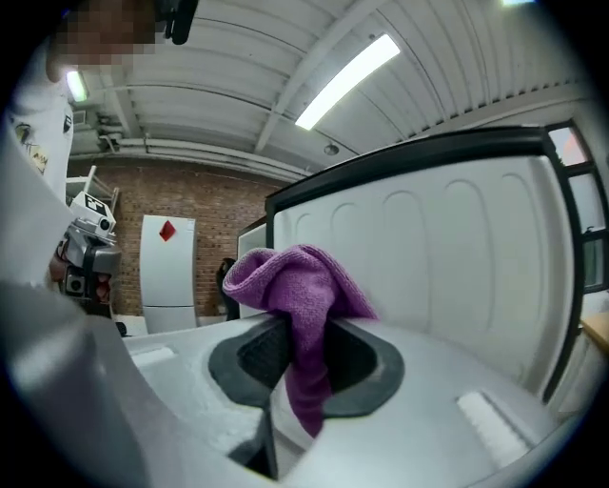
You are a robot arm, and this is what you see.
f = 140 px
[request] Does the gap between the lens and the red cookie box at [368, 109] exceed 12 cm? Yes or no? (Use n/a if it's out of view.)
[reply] n/a
[request] Estimate the camera's range to the cloth at [295, 285]. In cm, please. Round it. (Use n/a if it's out of view.)
[reply] 9 cm.
[request] Say which is more distant from the camera: the point at [439, 273] or the point at [387, 278].
[reply] The point at [387, 278].
[request] distance from camera to the point at [428, 328]? In cm, please. Round it.
[reply] 9 cm.
